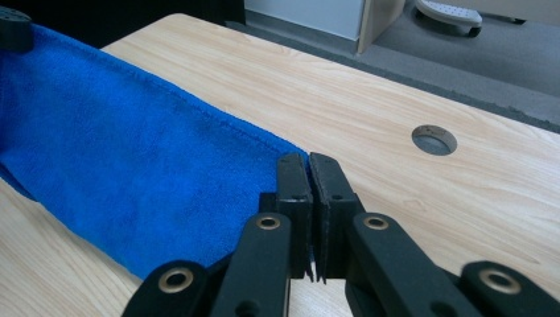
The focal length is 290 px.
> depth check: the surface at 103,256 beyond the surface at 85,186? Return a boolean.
true
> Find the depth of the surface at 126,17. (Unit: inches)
53.8
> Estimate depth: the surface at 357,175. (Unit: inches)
12.1
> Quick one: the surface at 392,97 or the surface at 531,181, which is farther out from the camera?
surface at 392,97
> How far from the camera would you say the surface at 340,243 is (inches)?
2.9
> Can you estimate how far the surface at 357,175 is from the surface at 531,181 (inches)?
6.9
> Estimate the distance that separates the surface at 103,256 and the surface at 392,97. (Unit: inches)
14.9
